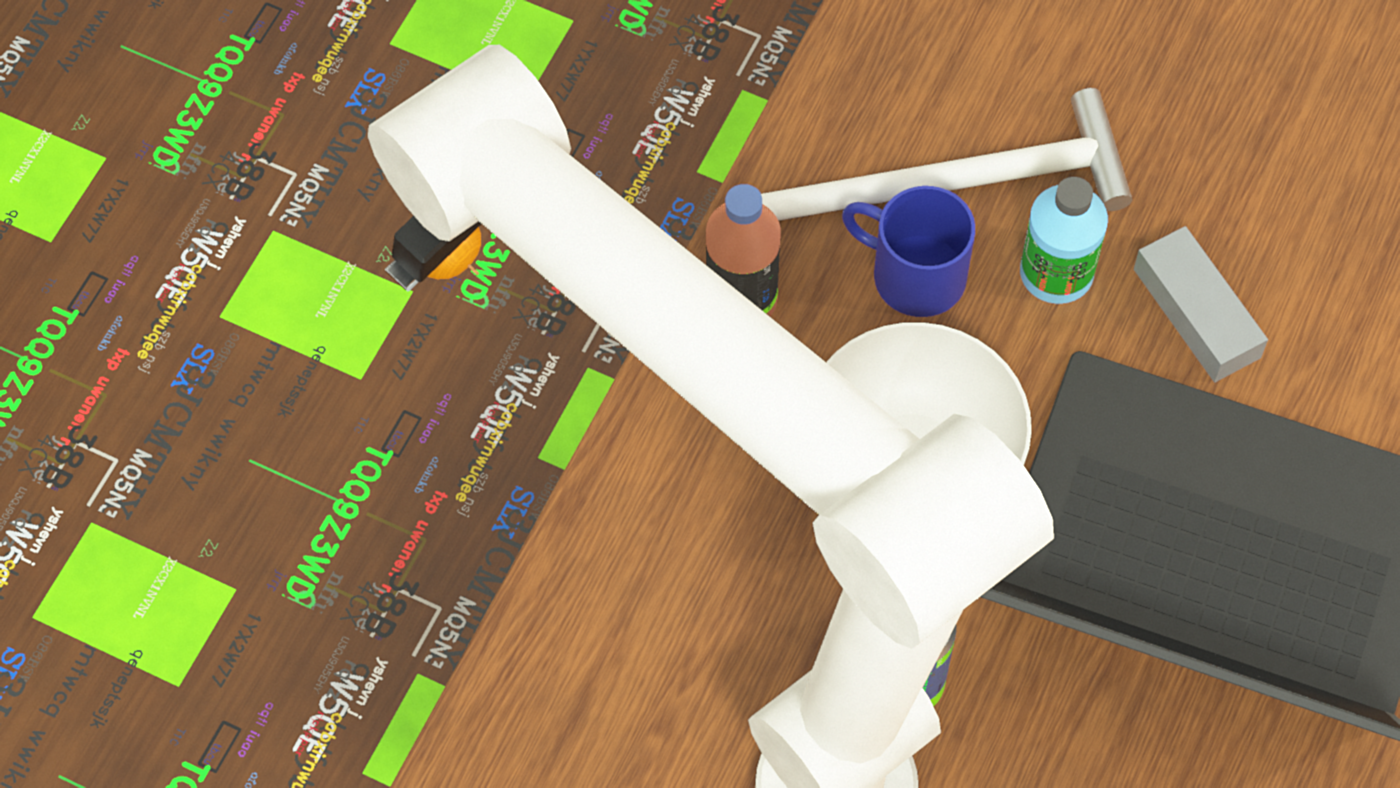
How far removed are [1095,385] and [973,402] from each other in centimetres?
10.6

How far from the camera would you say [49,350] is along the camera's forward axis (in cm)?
315.2

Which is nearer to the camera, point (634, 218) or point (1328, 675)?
point (634, 218)

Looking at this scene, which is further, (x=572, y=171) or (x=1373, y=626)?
(x=1373, y=626)

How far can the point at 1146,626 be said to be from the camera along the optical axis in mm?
2352

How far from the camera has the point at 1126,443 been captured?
7.951 feet

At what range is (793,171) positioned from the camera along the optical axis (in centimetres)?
255.2

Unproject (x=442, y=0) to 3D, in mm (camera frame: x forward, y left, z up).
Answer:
(3348, 296, 452)

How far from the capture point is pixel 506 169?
6.421 ft

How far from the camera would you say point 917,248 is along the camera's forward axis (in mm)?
2513

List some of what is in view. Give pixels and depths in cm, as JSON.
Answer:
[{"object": "hammer", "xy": [979, 170], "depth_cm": 252.4}, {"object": "bottle", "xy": [746, 246], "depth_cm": 236.8}]

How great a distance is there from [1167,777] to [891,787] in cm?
22.5

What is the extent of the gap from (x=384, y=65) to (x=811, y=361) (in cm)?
161.5

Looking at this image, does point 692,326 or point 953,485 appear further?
point 692,326

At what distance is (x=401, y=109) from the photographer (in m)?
2.005

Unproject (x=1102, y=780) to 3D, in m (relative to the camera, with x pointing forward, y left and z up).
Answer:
(2.308, -0.319, -0.306)

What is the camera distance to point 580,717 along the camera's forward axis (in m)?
2.332

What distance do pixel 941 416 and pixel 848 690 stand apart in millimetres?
536
